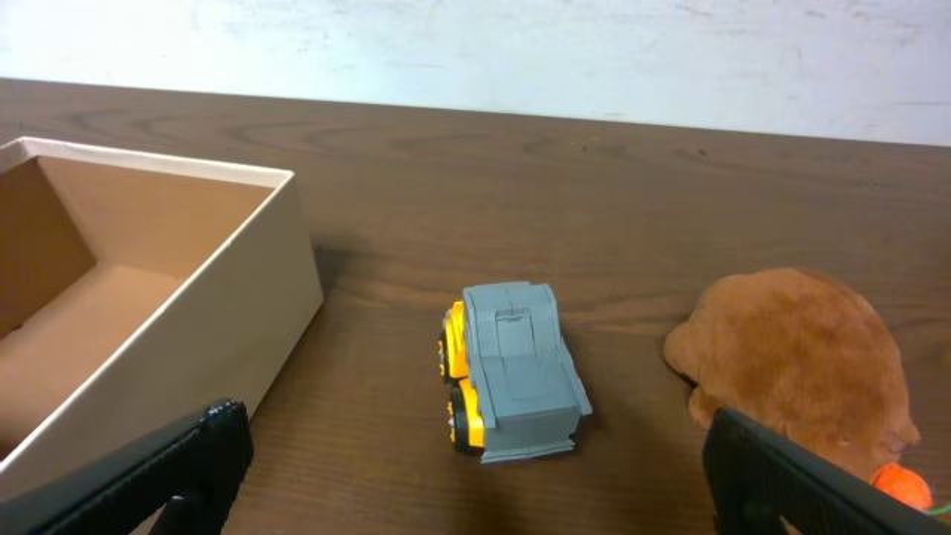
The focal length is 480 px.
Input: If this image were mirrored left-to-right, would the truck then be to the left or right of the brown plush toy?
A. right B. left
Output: A. right
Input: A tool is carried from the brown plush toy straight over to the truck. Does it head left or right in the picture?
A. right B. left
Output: B. left
